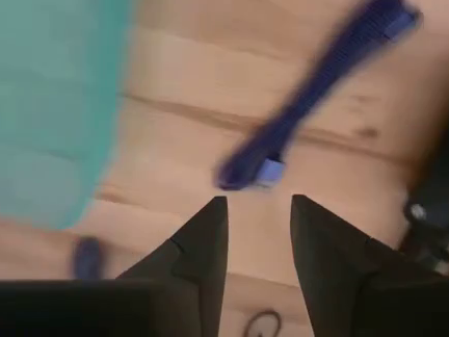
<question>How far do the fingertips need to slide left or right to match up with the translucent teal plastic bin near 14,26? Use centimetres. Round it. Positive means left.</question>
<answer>+15</answer>
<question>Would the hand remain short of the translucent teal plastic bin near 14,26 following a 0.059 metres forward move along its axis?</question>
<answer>yes</answer>
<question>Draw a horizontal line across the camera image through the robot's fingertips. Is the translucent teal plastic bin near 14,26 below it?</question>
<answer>no</answer>
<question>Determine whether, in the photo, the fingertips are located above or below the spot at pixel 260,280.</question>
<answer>above</answer>
